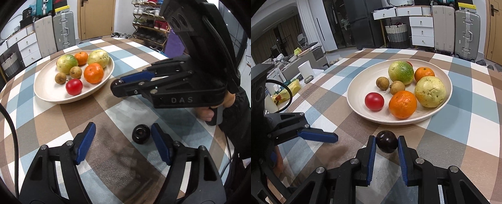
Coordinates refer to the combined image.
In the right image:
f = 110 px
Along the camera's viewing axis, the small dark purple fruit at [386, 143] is 11.1 cm out.
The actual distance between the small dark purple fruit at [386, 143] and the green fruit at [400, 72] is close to 13.2 cm.
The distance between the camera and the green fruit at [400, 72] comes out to 19.6 cm.
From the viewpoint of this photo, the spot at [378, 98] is 17.6 cm away.
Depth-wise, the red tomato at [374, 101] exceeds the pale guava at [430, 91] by 3.6 cm.
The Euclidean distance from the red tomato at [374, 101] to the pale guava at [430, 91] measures 8.4 cm.
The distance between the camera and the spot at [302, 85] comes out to 64.5 cm.
